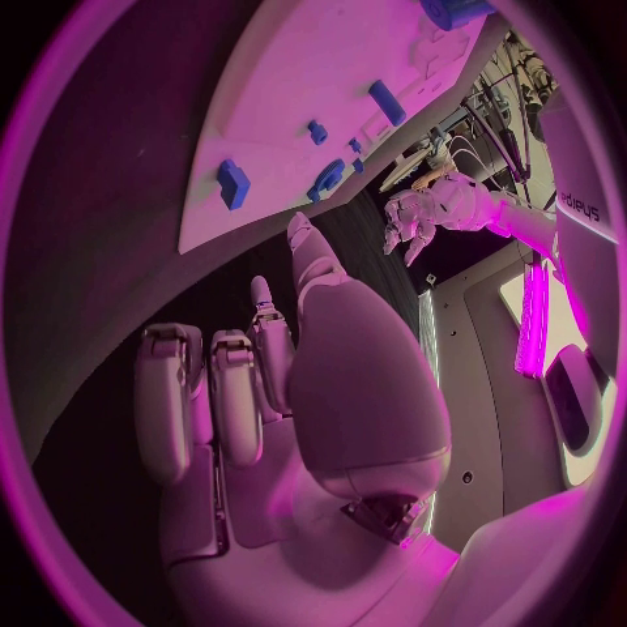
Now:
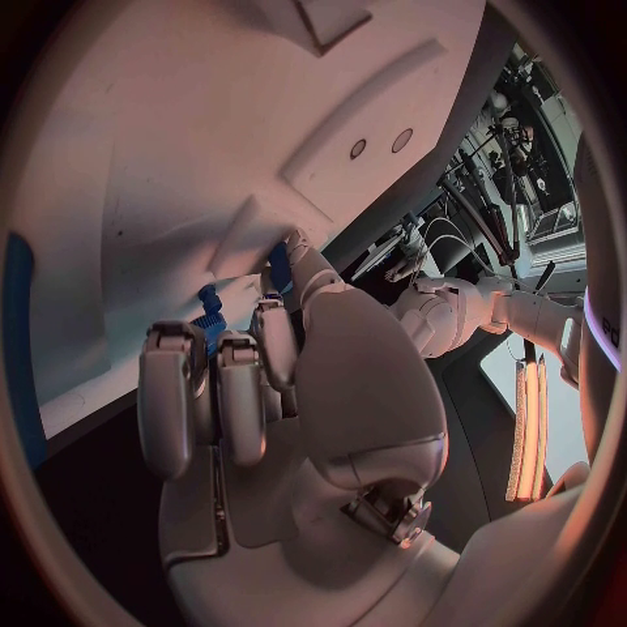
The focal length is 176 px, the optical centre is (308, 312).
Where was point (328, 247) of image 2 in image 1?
[385, 141]
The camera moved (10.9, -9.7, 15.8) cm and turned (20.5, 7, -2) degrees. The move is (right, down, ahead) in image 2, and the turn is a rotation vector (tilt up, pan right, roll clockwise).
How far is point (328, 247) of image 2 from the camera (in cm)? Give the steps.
Same point in image 1: (385, 141)
Lens distortion: too large to triangulate
Depth by eye ≈ 25.8 cm
